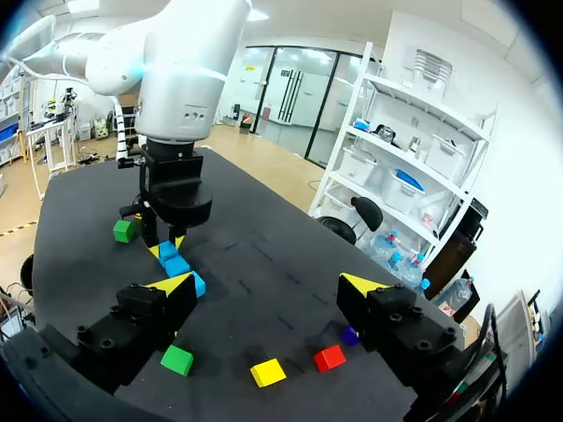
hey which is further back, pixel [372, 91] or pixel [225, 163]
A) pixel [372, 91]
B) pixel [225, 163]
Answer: A
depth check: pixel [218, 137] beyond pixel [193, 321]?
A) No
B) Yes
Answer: B
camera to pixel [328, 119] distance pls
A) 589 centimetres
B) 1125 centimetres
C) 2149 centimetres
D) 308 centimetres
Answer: D
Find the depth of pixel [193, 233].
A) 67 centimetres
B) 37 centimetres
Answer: B
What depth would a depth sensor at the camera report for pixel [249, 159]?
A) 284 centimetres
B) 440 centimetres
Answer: A
